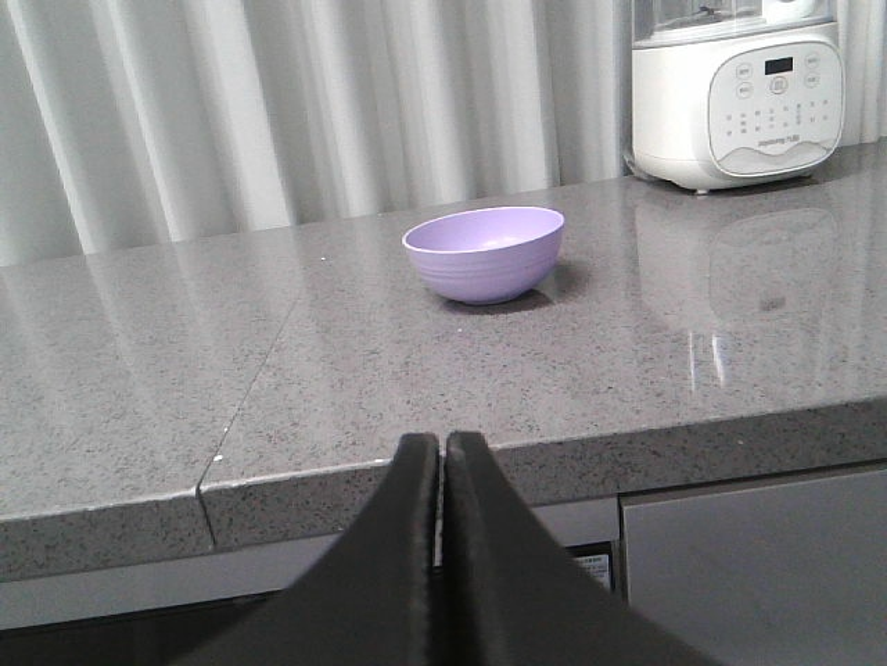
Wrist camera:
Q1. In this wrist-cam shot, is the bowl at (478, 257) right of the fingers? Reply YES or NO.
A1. YES

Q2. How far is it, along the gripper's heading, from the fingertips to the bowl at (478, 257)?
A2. Approx. 0.396 m

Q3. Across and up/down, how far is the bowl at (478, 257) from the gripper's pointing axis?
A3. Right 0.030 m, down 0.075 m

